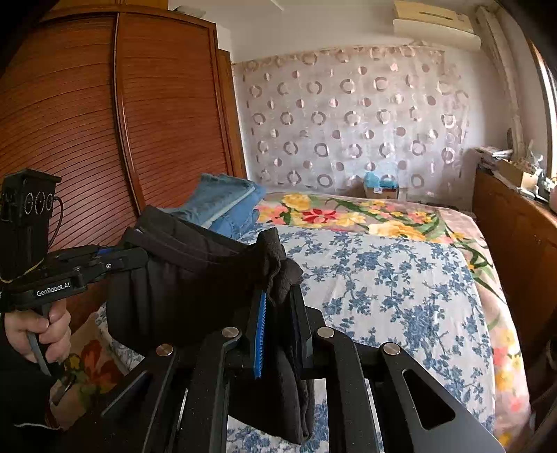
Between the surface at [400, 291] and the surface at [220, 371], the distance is 33.8 centimetres.
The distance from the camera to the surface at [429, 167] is 155.1 centimetres.
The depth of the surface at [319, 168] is 207.0 centimetres.
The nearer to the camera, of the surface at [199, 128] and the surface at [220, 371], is the surface at [220, 371].
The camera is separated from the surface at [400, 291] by 30.8 centimetres.
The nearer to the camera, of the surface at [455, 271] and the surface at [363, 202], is the surface at [455, 271].
